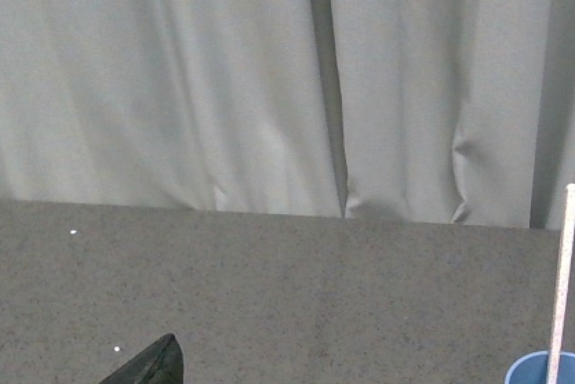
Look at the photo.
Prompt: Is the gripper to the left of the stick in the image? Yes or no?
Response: yes

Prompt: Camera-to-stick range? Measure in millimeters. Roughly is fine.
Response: 311 mm

